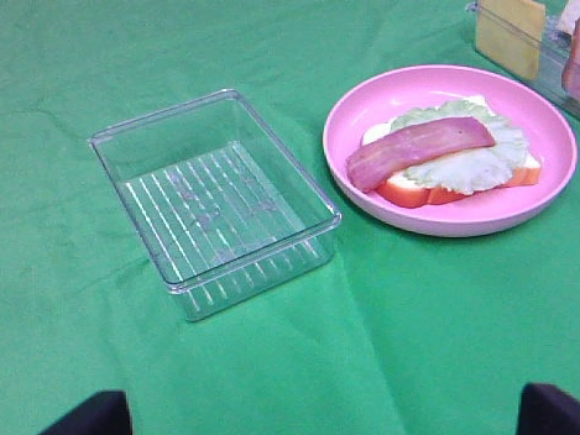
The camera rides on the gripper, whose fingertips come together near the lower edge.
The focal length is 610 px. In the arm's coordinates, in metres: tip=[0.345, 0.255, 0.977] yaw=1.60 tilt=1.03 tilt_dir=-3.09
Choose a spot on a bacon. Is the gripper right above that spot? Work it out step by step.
Bacon: pixel (413, 145)
Spot straight below the gripper: below the image
Offset right in the image ~ 0.076 m
Offset up in the image ~ 0.346 m
Image right, in the arm's axes = (cos(yaw), sin(yaw)) = (cos(1.60), sin(1.60)) = (-0.029, 1.000)
Image up, in the arm's axes = (-sin(yaw), cos(yaw)) = (-1.000, -0.029)
Move = offset right * image right + offset up * image up = 0.076 * (-0.029, 1.000) + 0.346 * (-1.000, -0.029) = (-0.348, 0.066) m
Goal = tip + move = (0.345, 0.255) + (-0.348, 0.066) = (-0.003, 0.321) m
Length of the move = sqrt((-0.348)**2 + 0.066**2) = 0.354 m
Lined up (within 0.02 m)? 0.354 >= 0.02, so no
